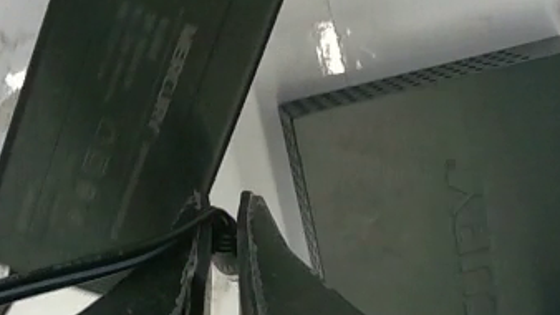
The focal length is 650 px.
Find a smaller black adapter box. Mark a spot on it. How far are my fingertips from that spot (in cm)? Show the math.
Where the fingertips would meet: pixel (225, 210), depth ≈ 14.9 cm
Smaller black adapter box: pixel (159, 19), depth ≈ 17.0 cm
Ahead = object depth - fingertip depth = 17.0 - 14.9 = 2.1 cm
Right of the fingertips ≈ -1.7 cm
Down from the fingertips ≈ -4.7 cm
Distance = √(ahead² + right² + down²) = √(2.1² + (-1.7)² + (-4.7)²) = 5.4 cm
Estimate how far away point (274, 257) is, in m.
0.103
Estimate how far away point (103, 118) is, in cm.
17.4
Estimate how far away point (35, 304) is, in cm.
22.3
